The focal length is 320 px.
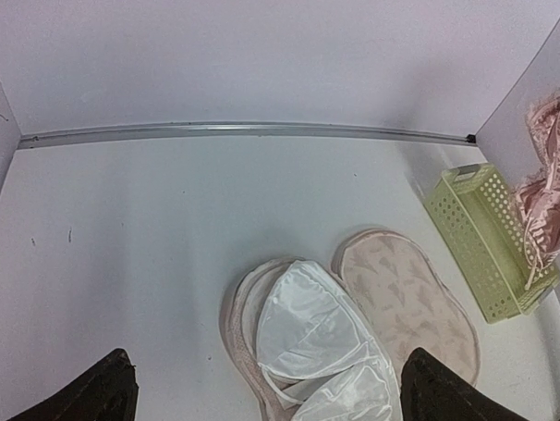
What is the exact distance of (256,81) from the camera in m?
0.534

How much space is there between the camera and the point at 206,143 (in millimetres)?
533

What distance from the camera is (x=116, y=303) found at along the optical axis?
13.81 inches

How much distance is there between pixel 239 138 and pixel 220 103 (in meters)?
0.078

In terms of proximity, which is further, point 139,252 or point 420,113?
point 420,113

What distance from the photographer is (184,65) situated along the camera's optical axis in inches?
18.55

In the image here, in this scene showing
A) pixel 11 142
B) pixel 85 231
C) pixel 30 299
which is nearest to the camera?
pixel 30 299

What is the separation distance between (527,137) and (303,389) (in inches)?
31.57

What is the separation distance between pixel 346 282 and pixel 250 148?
0.921 feet

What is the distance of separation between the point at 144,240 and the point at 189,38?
0.315m

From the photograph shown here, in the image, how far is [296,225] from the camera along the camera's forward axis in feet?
1.569

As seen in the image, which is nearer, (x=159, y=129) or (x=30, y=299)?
(x=30, y=299)

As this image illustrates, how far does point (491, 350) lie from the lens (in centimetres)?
42.2

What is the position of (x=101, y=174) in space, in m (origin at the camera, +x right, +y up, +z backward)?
(-0.287, 0.058, -0.451)

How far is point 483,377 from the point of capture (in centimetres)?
39.2

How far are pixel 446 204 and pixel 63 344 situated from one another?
63.2cm

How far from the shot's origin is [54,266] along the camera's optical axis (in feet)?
1.152

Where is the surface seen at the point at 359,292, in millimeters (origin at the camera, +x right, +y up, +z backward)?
(115, -118, -435)

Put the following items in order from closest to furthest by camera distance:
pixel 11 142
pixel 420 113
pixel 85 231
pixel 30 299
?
1. pixel 30 299
2. pixel 85 231
3. pixel 11 142
4. pixel 420 113

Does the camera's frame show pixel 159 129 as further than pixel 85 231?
Yes

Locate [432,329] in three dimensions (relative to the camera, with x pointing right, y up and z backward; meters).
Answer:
(0.236, -0.183, -0.424)

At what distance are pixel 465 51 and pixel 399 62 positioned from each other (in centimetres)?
16.8

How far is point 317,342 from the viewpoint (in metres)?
0.345
